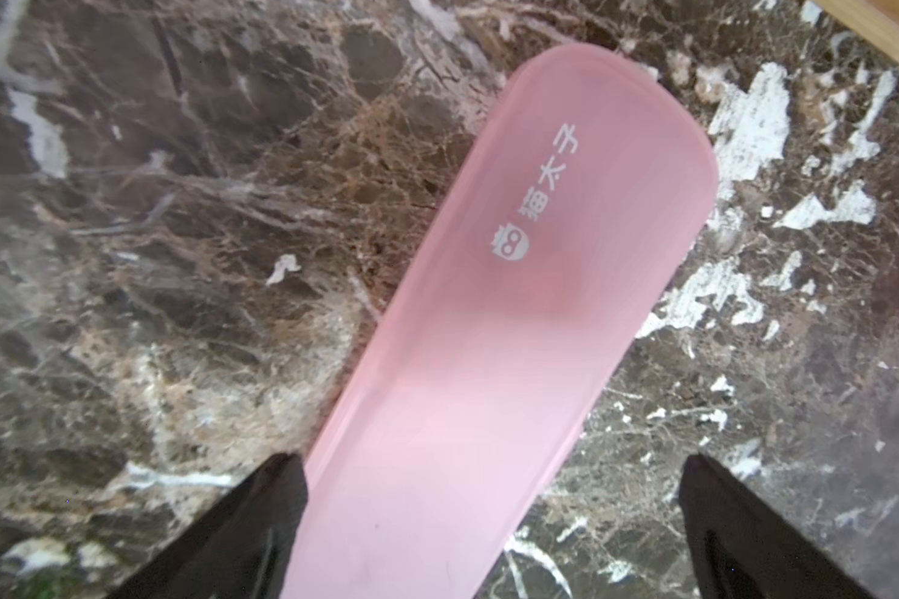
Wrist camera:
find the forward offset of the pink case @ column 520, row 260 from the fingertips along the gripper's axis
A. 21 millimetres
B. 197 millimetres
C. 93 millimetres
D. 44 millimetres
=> D
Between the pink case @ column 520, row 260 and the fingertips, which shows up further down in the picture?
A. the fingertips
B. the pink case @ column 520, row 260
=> A
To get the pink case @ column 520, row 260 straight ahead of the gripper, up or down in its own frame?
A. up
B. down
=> A
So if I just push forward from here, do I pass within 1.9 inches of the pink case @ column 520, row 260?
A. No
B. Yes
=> B
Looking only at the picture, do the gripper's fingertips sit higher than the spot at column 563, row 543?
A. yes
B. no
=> A
